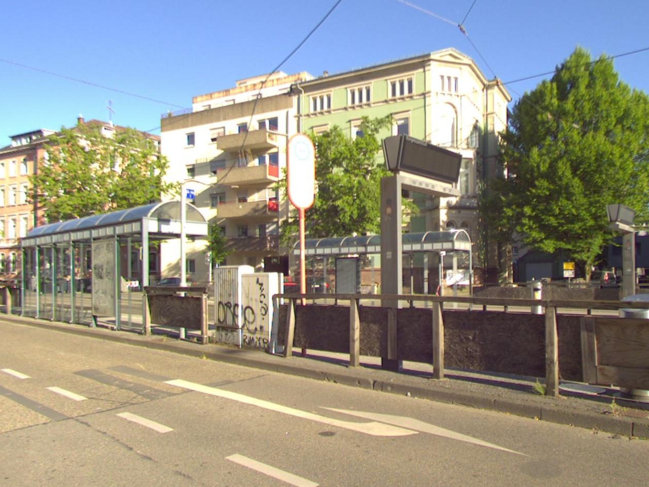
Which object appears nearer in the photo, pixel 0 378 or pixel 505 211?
pixel 0 378

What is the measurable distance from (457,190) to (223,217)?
119ft

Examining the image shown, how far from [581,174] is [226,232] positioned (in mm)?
28124

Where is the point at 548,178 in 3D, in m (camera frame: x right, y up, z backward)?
(12.59, 3.56, -28.47)

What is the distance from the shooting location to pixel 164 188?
45.8 metres

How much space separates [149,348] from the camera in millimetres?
10337

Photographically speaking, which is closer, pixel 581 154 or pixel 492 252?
pixel 581 154

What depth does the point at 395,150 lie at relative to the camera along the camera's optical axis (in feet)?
23.7

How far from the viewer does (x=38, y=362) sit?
9.13 metres

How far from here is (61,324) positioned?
14766 millimetres

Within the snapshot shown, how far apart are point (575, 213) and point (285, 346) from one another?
80.8ft

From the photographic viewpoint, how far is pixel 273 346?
8.79 meters

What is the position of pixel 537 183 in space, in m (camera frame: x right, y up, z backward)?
(11.97, 3.24, -28.47)

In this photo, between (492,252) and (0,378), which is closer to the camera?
(0,378)

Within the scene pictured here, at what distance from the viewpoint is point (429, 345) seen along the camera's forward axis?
645cm

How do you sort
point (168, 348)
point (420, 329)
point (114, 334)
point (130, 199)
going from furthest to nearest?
point (130, 199) → point (114, 334) → point (168, 348) → point (420, 329)

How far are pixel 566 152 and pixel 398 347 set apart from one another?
25.9 meters

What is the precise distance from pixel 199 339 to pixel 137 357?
173 centimetres

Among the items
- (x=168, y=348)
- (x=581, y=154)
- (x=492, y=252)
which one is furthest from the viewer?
(x=492, y=252)

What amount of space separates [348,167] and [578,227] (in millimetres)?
14318

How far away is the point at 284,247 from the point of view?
136 feet

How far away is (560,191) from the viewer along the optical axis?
30769mm

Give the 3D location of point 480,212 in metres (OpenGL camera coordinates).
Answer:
(9.90, 1.93, -32.37)
